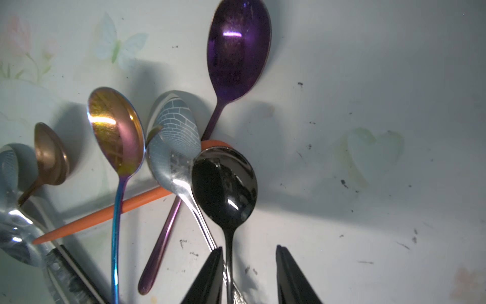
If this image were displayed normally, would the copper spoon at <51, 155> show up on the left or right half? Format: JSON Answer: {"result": "left"}
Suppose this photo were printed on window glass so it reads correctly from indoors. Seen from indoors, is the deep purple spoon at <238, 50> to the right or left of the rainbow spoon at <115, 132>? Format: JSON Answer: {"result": "right"}
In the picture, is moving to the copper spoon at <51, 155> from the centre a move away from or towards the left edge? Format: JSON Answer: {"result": "towards"}
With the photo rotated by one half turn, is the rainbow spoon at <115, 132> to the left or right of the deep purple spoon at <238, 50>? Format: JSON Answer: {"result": "right"}
